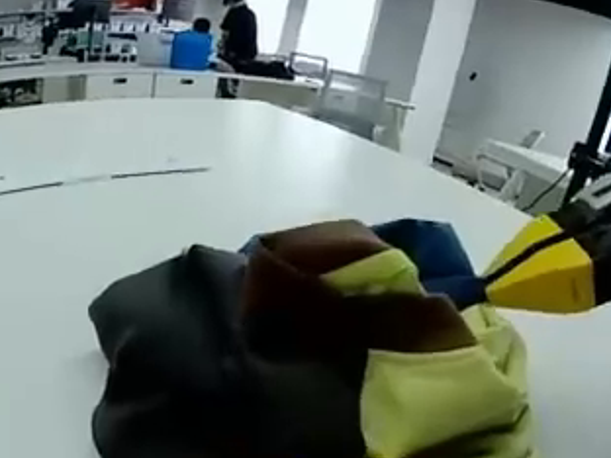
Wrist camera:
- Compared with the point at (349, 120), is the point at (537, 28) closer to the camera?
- no
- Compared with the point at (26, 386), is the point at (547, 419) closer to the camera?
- no
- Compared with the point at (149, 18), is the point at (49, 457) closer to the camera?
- yes
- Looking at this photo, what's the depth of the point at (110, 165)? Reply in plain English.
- Depth: 41.5 centimetres.
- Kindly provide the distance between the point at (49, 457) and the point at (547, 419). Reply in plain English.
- Around 23.3 centimetres, point to point.
